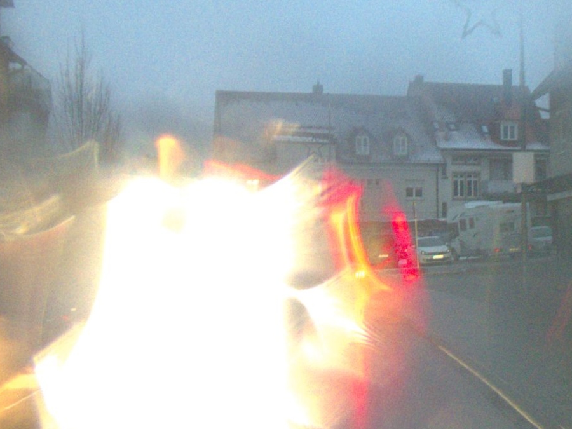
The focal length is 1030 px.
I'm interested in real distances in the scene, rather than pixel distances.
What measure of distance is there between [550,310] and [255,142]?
182 ft

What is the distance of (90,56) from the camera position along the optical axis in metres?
32.7

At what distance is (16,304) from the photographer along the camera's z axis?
867 cm

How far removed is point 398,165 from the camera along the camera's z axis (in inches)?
2948

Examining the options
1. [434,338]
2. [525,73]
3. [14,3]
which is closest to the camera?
[434,338]

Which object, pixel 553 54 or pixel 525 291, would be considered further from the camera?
pixel 553 54

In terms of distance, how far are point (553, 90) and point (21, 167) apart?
2366 centimetres

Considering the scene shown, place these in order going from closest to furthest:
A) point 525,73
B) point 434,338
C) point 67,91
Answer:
point 434,338
point 525,73
point 67,91

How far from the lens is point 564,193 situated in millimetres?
38197

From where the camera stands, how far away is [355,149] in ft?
246

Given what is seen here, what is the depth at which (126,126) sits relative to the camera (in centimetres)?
3246

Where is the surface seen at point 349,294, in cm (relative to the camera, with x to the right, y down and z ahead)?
(119, 143, 1923)

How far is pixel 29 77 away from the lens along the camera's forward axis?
39.8 meters

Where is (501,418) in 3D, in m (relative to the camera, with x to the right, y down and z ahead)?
(1.92, 1.74, 9.00)

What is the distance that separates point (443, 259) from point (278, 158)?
24060 millimetres

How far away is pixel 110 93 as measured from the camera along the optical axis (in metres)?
32.4

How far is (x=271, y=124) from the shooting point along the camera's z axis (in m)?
76.2

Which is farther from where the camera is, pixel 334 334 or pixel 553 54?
pixel 553 54

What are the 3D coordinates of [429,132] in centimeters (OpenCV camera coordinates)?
(1090, -595, 7740)

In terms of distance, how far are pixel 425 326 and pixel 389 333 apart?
953mm

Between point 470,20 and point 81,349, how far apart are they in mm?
12297

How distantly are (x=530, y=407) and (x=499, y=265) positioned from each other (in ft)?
118

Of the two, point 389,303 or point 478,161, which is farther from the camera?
point 478,161
